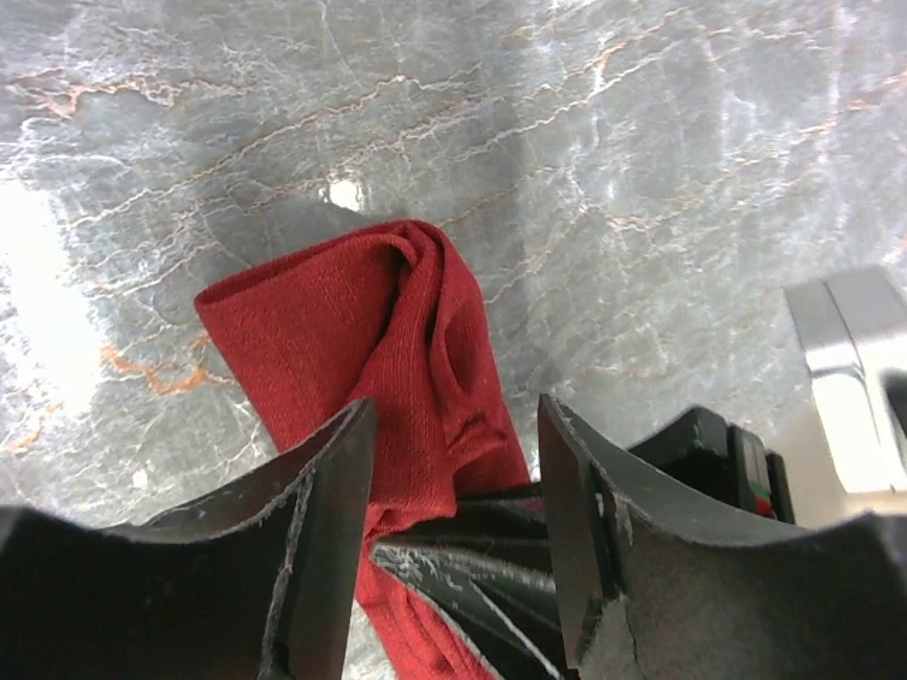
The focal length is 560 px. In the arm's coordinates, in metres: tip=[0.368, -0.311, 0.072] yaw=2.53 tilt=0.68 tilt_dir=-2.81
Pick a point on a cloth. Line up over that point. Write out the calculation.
Cloth: pixel (373, 312)
Going straight down, the gripper lands at: (431, 388)
Error right in the picture ≈ -0.010 m
Error up in the picture ≈ 0.020 m
Picture right, in the arm's axes = (cos(yaw), sin(yaw)) = (cos(2.53), sin(2.53)) = (-0.819, 0.574)
Picture up, in the arm's axes = (-sin(yaw), cos(yaw)) = (-0.574, -0.819)
Move = error right * picture right + error up * picture up = -0.010 * (-0.819, 0.574) + 0.020 * (-0.574, -0.819) = (-0.003, -0.022) m
Goal = tip + move = (0.368, -0.311) + (-0.003, -0.022) = (0.365, -0.333) m
Distance to move = sqrt((-0.003)^2 + (-0.022)^2) = 0.022 m
Already lined up (within 0.02 m)? 0.022 >= 0.02, so no
